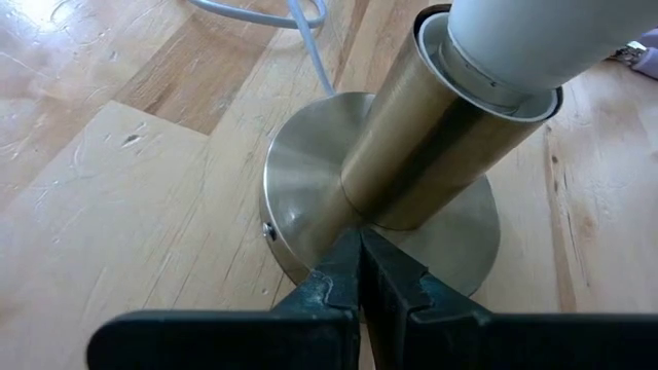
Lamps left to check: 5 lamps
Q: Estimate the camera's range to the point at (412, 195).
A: 103 mm
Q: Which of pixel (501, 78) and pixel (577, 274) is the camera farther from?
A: pixel (577, 274)
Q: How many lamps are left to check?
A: There are 5 lamps left to check.
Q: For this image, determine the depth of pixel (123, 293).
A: 105 mm
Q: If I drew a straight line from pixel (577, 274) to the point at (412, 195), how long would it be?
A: 112 mm
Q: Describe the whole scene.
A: A metal fixture with a round base and a tilted cylinder rests on a worn, light wooden surface. A white object fills the cylinder's open end, and a pale cable curls behind the base. The black gripper is at the bottom of the view, and part of something purple shows at the right edge.
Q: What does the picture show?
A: A brushed metal cylinder on a round metal base, with a white piece in its open end, sits on a scratched wooden surface in front of a black gripper.
